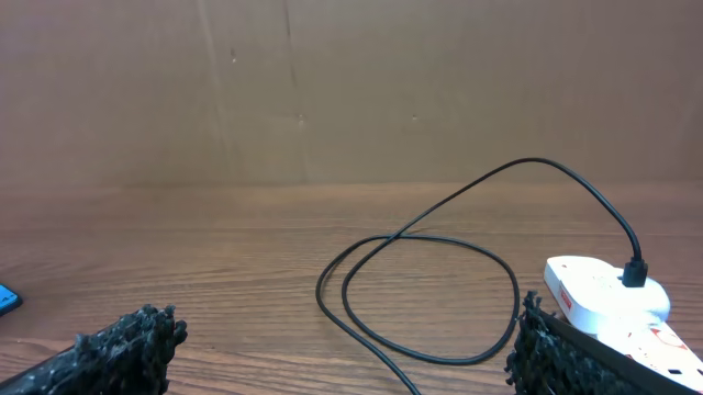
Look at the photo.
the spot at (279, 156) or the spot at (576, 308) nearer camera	spot at (576, 308)
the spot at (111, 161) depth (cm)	70
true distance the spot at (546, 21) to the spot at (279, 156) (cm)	46
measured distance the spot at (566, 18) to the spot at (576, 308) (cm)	41
